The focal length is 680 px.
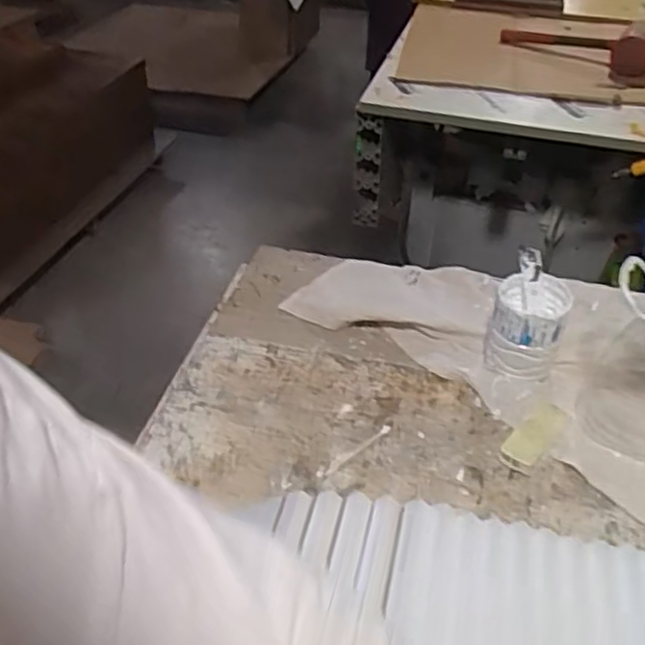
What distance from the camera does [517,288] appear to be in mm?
623

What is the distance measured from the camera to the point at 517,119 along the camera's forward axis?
1179 mm

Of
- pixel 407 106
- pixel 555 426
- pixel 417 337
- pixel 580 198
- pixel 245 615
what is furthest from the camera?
pixel 580 198

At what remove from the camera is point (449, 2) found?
70.39 inches

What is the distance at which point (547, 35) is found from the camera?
1.510 metres

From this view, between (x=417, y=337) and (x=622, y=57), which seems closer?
(x=417, y=337)

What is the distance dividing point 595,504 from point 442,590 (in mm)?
174

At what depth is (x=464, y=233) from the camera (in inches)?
68.09

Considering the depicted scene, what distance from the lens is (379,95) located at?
4.143 ft

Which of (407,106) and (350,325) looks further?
(407,106)

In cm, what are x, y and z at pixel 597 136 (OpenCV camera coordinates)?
(46.8, -31.8, 113.1)

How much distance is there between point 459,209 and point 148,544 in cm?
158.3

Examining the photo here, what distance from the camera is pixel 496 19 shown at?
171.5 centimetres

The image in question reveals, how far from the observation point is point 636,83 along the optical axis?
1.282 meters

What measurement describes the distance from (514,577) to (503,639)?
0.038m

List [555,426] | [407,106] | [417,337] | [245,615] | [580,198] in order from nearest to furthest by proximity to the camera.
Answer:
[245,615], [555,426], [417,337], [407,106], [580,198]

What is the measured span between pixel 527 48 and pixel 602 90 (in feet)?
0.899

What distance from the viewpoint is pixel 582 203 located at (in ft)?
5.114

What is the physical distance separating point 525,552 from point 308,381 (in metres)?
0.267

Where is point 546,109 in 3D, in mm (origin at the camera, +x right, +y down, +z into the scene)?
(402, -383, 1200)

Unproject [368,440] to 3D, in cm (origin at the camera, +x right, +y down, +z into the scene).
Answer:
(3.9, 9.9, 57.1)

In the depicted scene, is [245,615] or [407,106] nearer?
[245,615]

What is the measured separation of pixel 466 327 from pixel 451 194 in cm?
111.1
